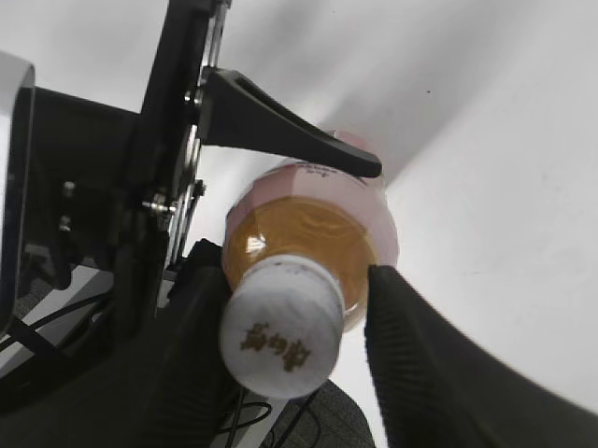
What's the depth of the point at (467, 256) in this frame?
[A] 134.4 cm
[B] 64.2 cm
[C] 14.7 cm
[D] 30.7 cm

D

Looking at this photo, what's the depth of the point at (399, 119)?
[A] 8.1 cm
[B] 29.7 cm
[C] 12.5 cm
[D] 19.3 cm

B

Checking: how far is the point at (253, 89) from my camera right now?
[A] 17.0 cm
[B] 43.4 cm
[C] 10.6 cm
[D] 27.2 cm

A

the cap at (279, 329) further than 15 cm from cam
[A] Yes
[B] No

B

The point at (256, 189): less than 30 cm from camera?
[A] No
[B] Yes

B

